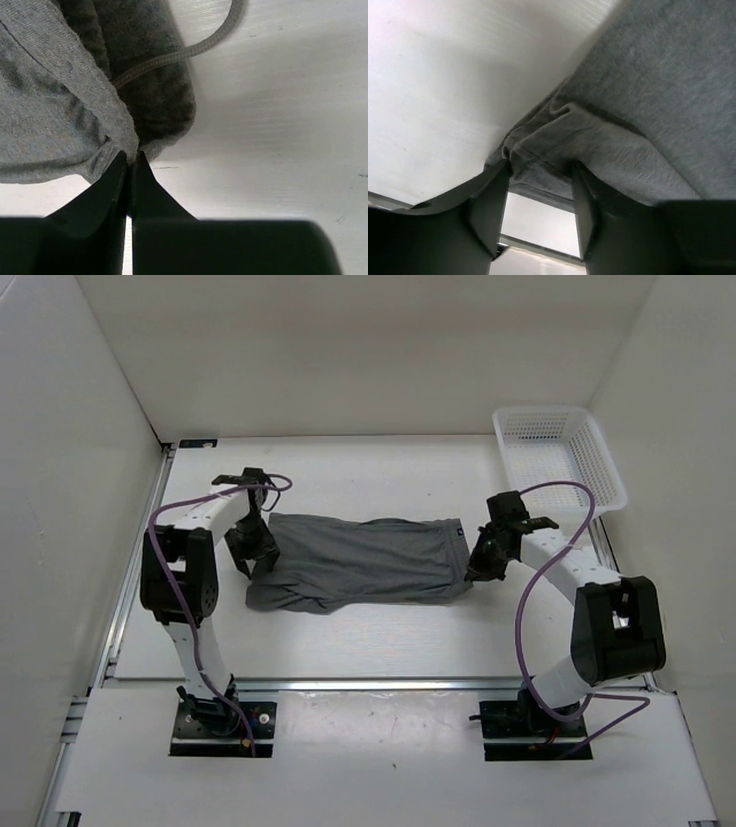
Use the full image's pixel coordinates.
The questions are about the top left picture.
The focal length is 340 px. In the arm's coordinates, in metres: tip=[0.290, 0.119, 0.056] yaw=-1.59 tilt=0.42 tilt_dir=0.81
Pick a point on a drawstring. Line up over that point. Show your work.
Drawstring: pixel (238, 2)
Spot straight below the gripper: (156, 111)
Error right in the picture ≈ 0.033 m
Error up in the picture ≈ 0.059 m
Picture right, in the arm's axes = (cos(yaw), sin(yaw)) = (cos(-1.59), sin(-1.59)) = (-0.019, -1.000)
Picture up, in the arm's axes = (-sin(yaw), cos(yaw)) = (1.000, -0.019)
Move = error right × picture right + error up × picture up = 0.033 × (-0.019, -1.000) + 0.059 × (1.000, -0.019) = (0.058, -0.034) m
Goal = tip + move = (0.290, 0.119) + (0.058, -0.034) = (0.348, 0.085) m
Distance to move = √(0.058² + (-0.034)²) = 0.067 m
Lined up before the move (within 0.02 m)? 0.067 ≥ 0.02, so no
